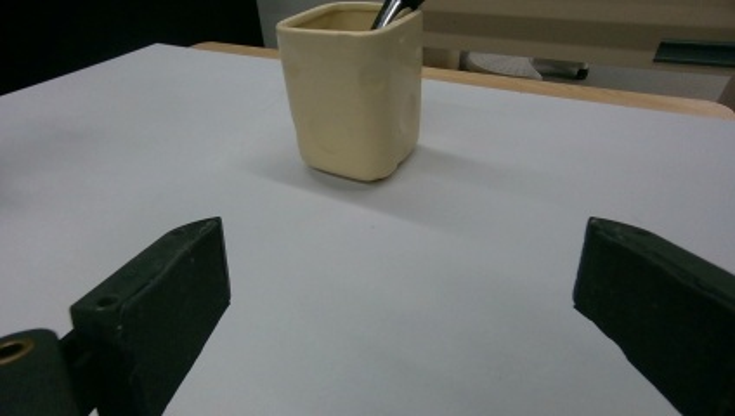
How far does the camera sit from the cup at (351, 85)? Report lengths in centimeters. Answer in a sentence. Along the camera's viewing axis, the cup at (351, 85) is 23.3 centimeters out.
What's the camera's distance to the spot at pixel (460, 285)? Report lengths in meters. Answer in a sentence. The depth of the spot at pixel (460, 285) is 0.209 meters.
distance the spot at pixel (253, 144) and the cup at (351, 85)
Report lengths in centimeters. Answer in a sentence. Going straight from the spot at pixel (253, 144) to the cup at (351, 85) covers 15.1 centimeters.
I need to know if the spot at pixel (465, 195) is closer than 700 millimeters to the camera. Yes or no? Yes
